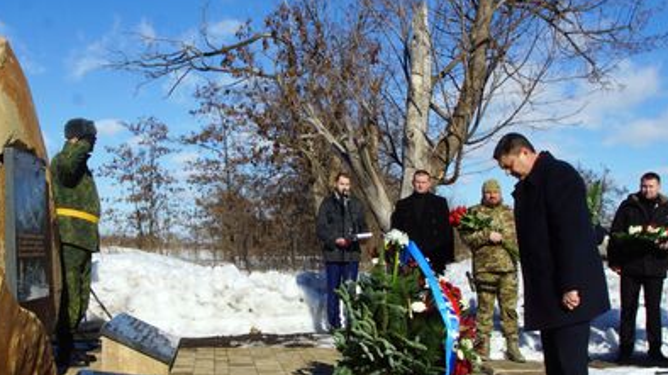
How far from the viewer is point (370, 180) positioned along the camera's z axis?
11.8m

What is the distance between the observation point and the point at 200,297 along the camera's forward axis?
1197 cm

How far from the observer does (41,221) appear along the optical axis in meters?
5.56

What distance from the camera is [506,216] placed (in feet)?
27.5

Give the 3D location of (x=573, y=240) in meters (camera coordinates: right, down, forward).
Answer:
(1.37, 0.30, 4.67)

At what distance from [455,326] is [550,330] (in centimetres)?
77

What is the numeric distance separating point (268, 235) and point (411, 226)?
38.6 ft

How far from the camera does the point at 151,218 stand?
839 inches

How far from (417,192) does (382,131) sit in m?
3.85

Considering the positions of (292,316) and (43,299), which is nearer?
(43,299)

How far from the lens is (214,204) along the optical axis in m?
20.0

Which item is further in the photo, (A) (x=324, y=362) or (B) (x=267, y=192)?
(B) (x=267, y=192)

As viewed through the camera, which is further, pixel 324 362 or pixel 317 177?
pixel 317 177

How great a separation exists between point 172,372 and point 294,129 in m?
6.53

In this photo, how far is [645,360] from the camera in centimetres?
812

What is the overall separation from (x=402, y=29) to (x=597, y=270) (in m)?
7.13

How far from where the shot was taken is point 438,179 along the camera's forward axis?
1179 centimetres

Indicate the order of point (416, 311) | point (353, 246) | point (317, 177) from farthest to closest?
point (317, 177) → point (353, 246) → point (416, 311)

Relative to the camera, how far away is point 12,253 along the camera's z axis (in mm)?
4786

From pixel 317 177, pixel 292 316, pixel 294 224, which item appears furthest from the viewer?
pixel 294 224

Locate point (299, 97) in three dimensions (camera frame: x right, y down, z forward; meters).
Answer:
(-0.51, -1.30, 11.70)

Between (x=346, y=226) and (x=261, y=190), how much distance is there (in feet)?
33.8

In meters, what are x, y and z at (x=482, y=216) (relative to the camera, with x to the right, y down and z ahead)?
(1.50, 0.30, 8.26)
